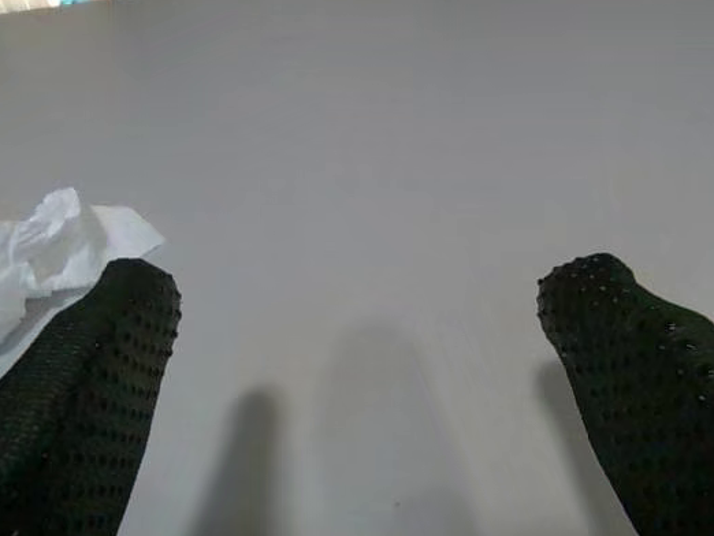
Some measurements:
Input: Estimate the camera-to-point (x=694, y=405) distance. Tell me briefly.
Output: Estimated at 2.7 inches.
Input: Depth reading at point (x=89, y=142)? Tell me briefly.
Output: About 10.5 inches.
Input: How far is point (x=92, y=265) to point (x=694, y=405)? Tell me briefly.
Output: It comes to 6.6 inches.
